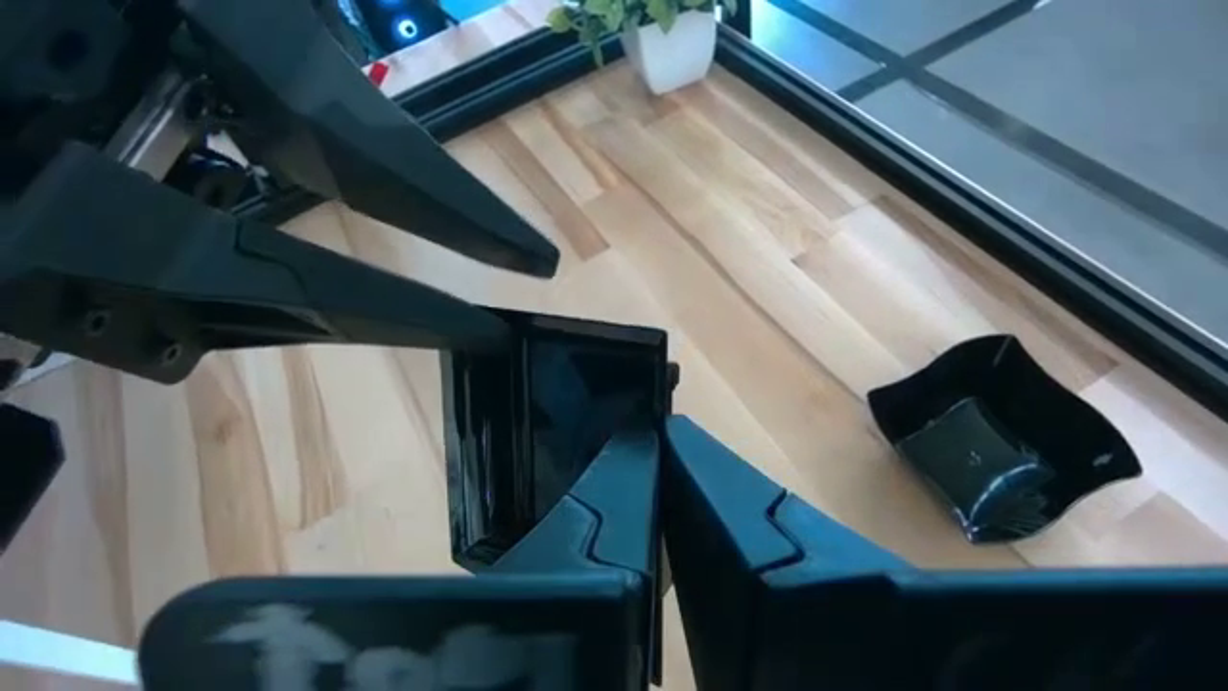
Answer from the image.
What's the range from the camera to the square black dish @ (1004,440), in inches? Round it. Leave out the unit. 12
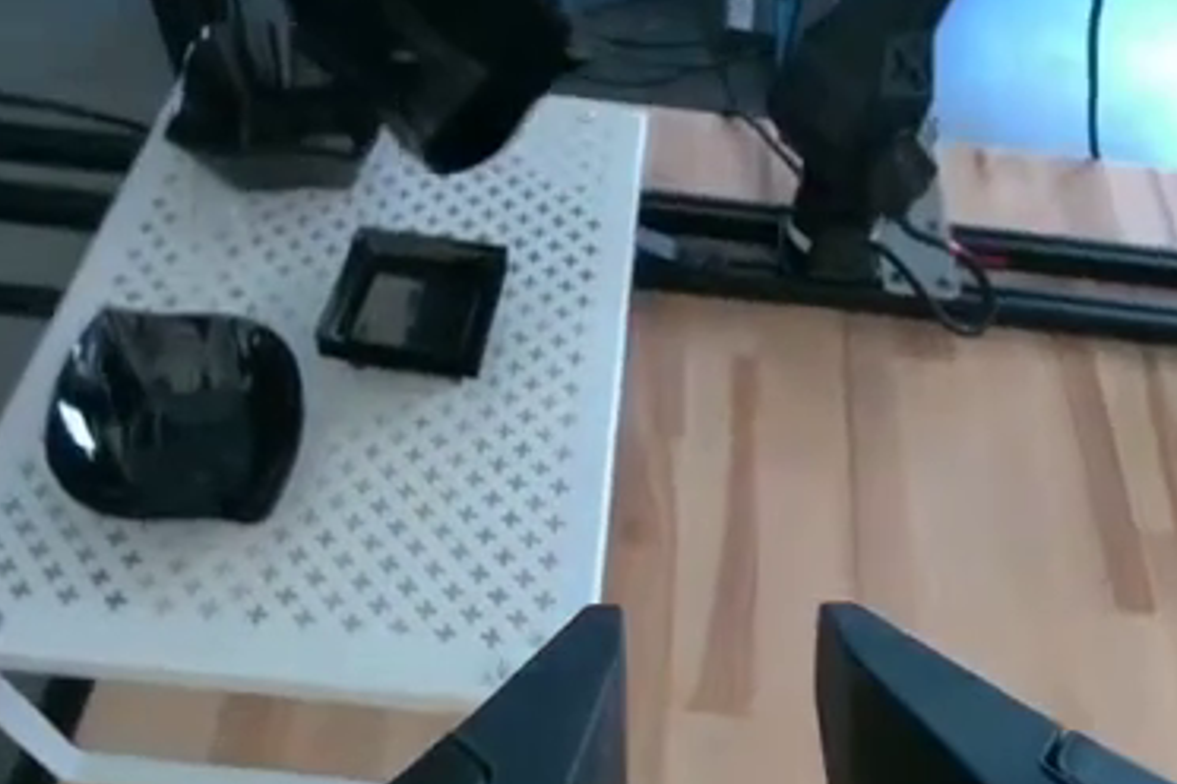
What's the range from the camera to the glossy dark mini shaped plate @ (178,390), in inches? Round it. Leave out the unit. 14
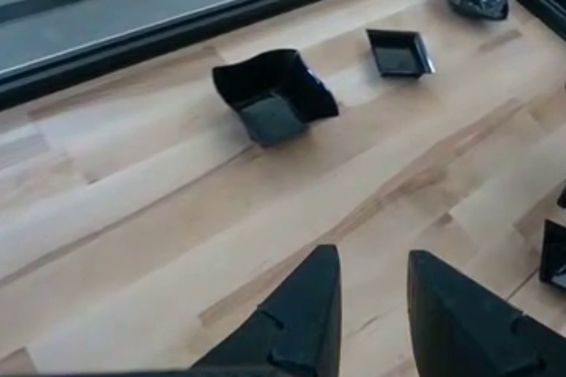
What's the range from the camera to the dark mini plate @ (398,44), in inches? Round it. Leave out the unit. 21
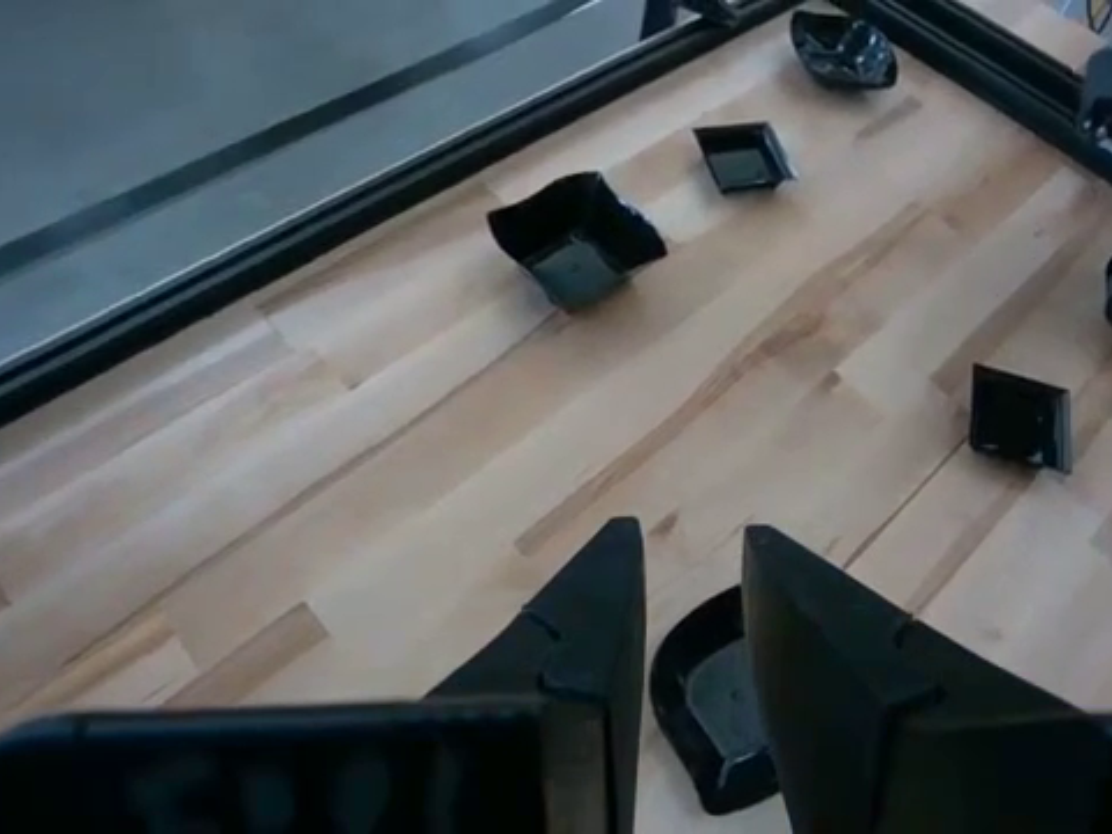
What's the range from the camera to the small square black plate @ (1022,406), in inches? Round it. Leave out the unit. 18
